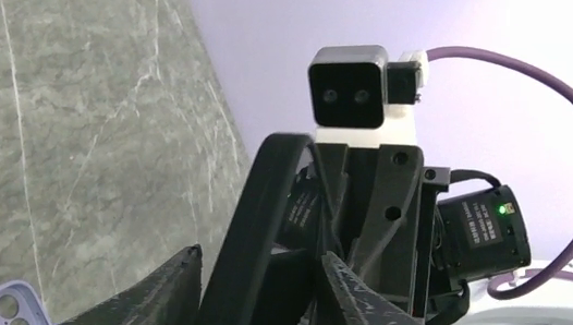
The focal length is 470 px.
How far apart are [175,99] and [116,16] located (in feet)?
0.396

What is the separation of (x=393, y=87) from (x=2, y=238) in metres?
0.278

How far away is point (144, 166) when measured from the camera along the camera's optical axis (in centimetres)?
50.1

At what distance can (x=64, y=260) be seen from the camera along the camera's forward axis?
36.0 cm

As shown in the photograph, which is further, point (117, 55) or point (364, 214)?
point (117, 55)

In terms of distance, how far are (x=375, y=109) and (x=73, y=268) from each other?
0.872 ft

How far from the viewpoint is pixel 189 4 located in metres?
0.757

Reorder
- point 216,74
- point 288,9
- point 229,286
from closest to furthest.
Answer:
point 229,286 → point 288,9 → point 216,74

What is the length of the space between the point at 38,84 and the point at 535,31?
2.045 feet

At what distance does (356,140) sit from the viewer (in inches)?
10.59

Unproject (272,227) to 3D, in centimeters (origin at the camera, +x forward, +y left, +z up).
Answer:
(12.4, 0.4, -1.7)

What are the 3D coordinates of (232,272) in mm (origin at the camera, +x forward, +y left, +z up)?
(115, 13, -27)

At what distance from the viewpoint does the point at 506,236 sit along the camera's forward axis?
29.1 cm

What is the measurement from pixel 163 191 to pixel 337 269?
1.402 feet

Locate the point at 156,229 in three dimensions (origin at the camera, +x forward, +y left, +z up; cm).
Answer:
(48.1, 13.5, -7.0)

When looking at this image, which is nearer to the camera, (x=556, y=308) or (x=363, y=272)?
(x=363, y=272)

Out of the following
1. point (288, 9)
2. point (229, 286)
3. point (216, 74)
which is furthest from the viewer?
point (216, 74)

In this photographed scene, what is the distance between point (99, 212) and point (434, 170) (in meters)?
0.297

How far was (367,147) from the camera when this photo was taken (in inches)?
10.49

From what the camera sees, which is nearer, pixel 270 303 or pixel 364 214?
pixel 270 303

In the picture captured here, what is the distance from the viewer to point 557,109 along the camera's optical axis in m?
0.679

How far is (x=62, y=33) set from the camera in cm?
45.3

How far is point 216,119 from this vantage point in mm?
711
